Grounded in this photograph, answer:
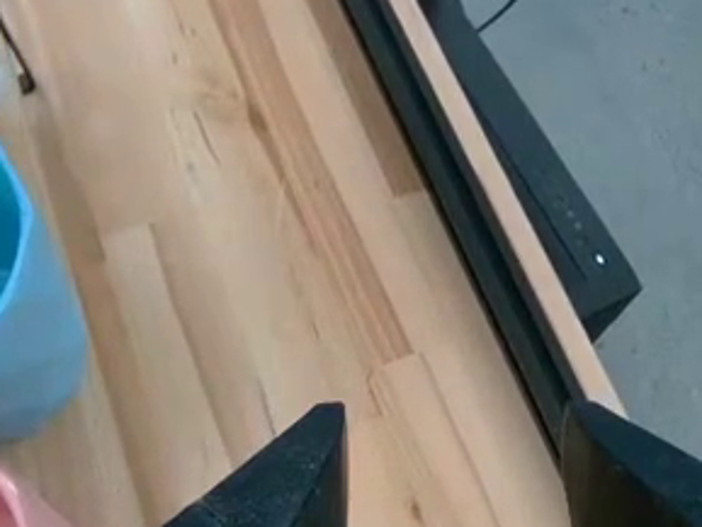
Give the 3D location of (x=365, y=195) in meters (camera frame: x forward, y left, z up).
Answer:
(0.394, -0.008, 0.033)

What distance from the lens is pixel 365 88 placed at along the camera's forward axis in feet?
1.383

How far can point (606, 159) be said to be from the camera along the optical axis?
143.4cm

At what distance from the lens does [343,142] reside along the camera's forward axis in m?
0.407

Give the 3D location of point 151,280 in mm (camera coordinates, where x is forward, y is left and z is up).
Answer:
(369, 91, -8)

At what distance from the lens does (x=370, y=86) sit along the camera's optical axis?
42.2 centimetres

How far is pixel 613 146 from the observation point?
1.449 meters

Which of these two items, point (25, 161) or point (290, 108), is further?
point (290, 108)

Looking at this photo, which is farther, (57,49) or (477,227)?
(57,49)

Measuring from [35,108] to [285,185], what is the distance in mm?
133

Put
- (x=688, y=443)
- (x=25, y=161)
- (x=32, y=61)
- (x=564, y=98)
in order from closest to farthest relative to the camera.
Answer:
(x=25, y=161) → (x=32, y=61) → (x=688, y=443) → (x=564, y=98)

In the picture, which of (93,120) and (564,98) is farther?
(564,98)

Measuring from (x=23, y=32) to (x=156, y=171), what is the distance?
11.3cm

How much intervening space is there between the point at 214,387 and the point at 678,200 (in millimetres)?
1254

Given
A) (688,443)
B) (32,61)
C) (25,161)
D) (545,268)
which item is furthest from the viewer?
(688,443)

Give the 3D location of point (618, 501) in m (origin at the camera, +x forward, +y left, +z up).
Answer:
(0.084, -0.029, -0.026)

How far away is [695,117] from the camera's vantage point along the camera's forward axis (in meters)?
1.489

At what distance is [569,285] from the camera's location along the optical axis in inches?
30.66

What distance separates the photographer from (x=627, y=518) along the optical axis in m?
0.081

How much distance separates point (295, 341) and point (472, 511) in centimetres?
10.8

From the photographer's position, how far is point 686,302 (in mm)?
1317

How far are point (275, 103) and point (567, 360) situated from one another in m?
0.197

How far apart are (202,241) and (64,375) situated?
10.8cm
